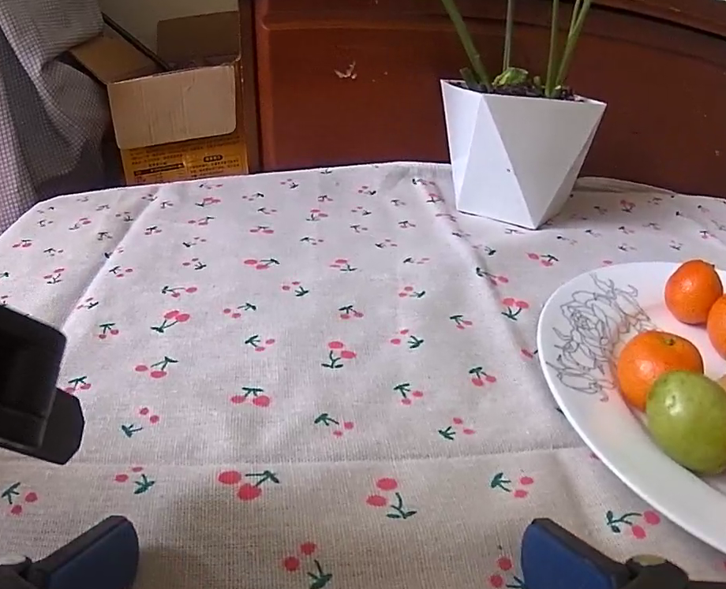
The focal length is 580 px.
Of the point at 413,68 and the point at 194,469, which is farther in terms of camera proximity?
the point at 413,68

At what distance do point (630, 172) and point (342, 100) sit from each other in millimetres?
237

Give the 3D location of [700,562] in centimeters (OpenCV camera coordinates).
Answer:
(9.9, 7.3, 13.7)

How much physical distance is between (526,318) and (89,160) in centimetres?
45.9

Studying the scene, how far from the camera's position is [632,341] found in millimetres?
195

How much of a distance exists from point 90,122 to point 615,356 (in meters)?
0.494

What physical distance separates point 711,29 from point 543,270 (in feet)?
0.898

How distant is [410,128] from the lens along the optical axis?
0.422 m

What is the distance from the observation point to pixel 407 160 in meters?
0.435

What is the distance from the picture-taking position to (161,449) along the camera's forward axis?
0.580 feet

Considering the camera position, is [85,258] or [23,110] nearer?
[85,258]

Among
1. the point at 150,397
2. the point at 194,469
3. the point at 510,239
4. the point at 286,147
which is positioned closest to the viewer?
the point at 194,469

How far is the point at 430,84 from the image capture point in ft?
1.333

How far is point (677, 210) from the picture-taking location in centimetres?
40.7

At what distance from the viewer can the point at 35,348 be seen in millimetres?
78

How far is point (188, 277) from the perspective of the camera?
11.30 inches

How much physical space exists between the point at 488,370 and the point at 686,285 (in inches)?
4.18

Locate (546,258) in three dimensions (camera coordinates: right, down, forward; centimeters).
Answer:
(10.1, -2.2, 31.6)

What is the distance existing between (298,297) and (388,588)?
0.508ft

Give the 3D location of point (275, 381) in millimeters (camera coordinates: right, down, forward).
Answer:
(-32, 32, 212)

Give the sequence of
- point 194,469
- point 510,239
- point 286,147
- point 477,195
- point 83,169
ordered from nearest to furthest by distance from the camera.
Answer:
point 194,469 < point 510,239 < point 477,195 < point 286,147 < point 83,169

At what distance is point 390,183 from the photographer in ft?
1.374

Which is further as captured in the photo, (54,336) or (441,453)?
(441,453)
